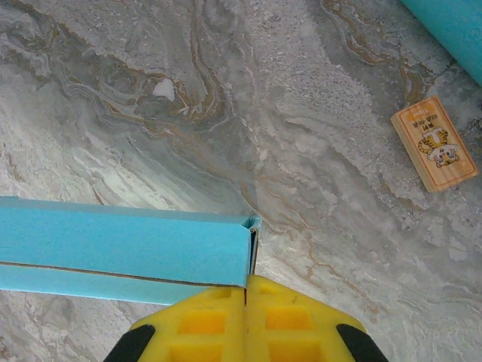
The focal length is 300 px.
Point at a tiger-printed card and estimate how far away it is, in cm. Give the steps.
Pixel: (435, 143)
Opposite edges: (413, 105), (454, 184)
Size in the image = √((454 - 413)² + (184 - 105)²) = 89 px
True size ≈ 6.0 cm
Distance = focal length · true size / size in the image = 300 · 6.0 / 89 = 20.2 cm
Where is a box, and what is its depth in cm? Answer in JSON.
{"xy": [128, 249], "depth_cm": 9.8}
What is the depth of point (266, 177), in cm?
23.2
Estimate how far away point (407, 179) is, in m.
0.211
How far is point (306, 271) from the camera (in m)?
0.221
